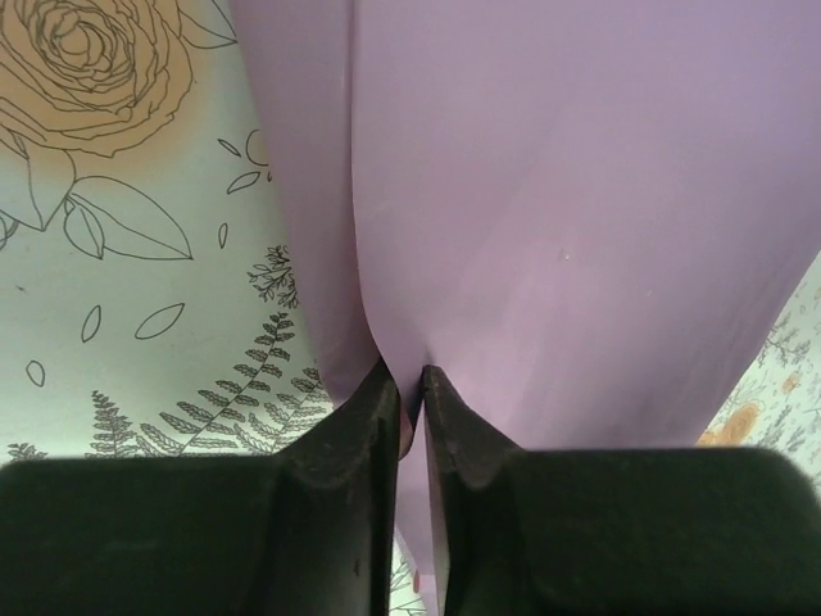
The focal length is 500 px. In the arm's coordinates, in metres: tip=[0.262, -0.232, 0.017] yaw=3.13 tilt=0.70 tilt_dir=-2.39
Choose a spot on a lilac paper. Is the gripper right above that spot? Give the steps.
Lilac paper: at (588, 179)
Going straight down, the gripper lands at: (409, 371)
Error right in the picture ≈ 0.064 m
Error up in the picture ≈ 0.051 m
Picture right, in the arm's axes = (cos(yaw), sin(yaw)) = (cos(3.13), sin(3.13)) = (-1.000, 0.012)
Picture up, in the arm's axes = (-sin(yaw), cos(yaw)) = (-0.012, -1.000)
Move = error right * picture right + error up * picture up = 0.064 * (-1.000, 0.012) + 0.051 * (-0.012, -1.000) = (-0.065, -0.050) m
New position = tip + move = (0.262, -0.232) + (-0.065, -0.050) = (0.197, -0.282) m
Length of the move = sqrt((-0.065)^2 + (-0.050)^2) = 0.082 m
Lined up (within 0.02 m)? 0.082 >= 0.02, so no
